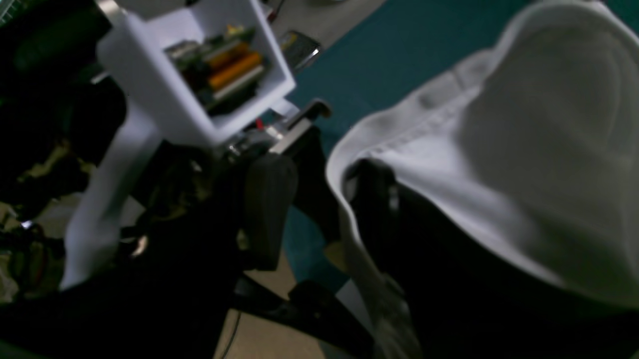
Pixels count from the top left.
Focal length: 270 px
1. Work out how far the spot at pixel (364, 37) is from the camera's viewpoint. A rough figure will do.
371 mm.
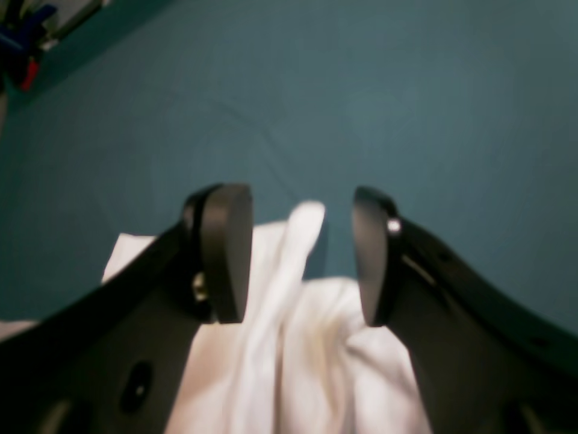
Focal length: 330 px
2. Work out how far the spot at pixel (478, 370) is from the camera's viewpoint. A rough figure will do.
58 mm.
